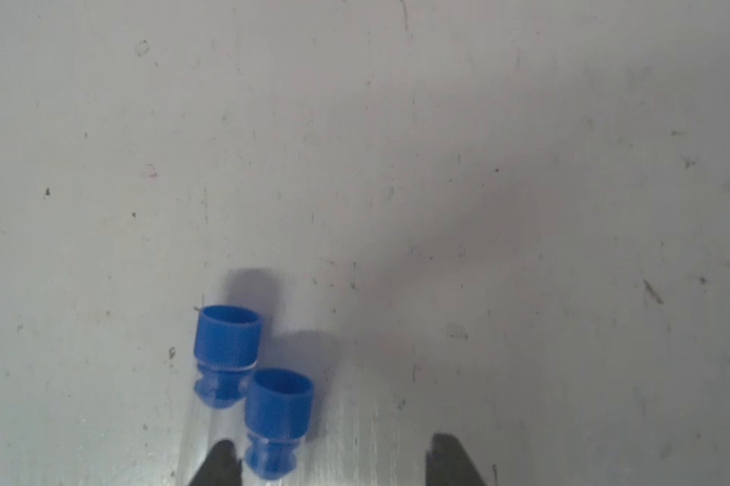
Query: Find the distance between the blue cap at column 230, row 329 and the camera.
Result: About 12 cm from the camera.
